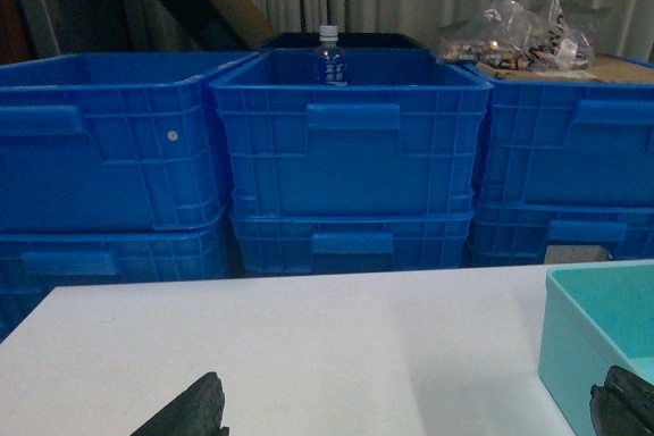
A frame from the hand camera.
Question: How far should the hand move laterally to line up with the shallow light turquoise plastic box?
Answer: Right by 235 millimetres.

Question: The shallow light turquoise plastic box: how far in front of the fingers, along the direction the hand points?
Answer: 248 millimetres.

